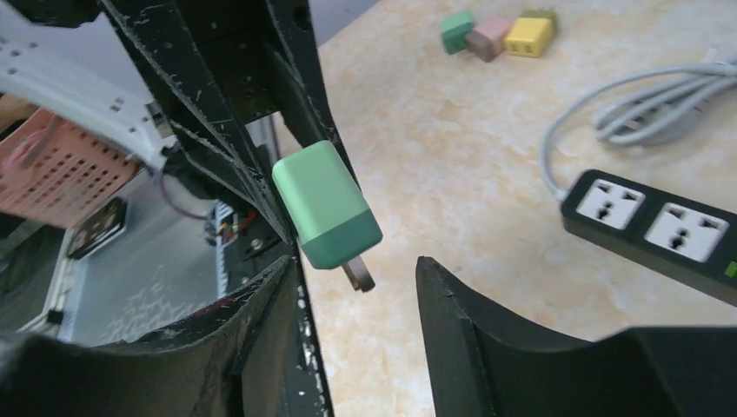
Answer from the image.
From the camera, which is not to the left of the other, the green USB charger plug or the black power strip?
the black power strip
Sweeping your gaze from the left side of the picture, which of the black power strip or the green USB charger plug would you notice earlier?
the green USB charger plug
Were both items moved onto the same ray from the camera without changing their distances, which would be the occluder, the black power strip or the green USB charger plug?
the green USB charger plug
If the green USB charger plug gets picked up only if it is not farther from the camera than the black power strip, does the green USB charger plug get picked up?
yes
